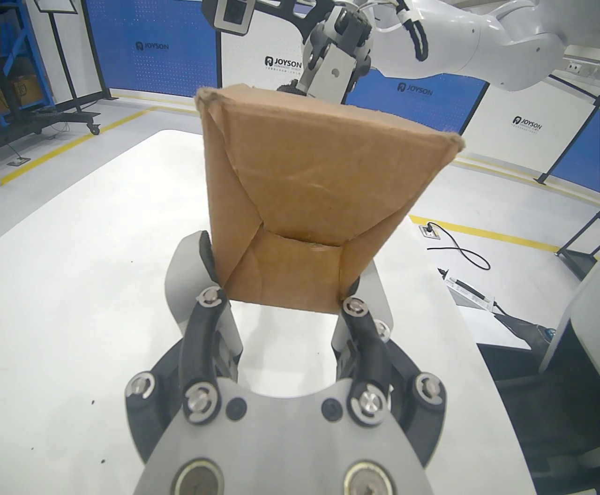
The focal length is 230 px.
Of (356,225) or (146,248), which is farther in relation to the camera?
(146,248)

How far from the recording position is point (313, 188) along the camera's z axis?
0.068 m

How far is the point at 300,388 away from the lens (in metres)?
0.191

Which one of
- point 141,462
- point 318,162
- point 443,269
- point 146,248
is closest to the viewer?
point 318,162

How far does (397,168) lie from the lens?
0.062 meters

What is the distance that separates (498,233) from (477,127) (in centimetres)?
174.8

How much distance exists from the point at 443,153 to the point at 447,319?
0.967 feet

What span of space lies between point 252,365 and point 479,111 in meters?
3.639

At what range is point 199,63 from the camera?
240.6 cm

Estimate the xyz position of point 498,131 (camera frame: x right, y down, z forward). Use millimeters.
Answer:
(2588, -1463, 2550)

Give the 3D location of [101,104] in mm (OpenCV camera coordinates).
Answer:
(-2238, -1768, 2523)

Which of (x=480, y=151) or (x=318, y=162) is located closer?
(x=318, y=162)

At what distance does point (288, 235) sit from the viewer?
8.3cm

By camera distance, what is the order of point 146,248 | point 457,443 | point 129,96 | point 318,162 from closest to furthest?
point 318,162, point 457,443, point 146,248, point 129,96

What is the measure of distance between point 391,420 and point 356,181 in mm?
64

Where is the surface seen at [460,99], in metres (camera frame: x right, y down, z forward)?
(1.970, -1.727, 2.386)

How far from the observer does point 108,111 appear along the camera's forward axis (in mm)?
2371

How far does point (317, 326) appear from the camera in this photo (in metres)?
0.238

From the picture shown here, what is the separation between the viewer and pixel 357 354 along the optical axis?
0.239 feet

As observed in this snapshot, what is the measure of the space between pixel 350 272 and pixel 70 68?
366.2 centimetres

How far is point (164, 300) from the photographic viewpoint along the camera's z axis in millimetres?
229

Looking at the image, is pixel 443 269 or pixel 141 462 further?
pixel 443 269

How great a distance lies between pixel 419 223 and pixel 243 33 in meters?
1.775
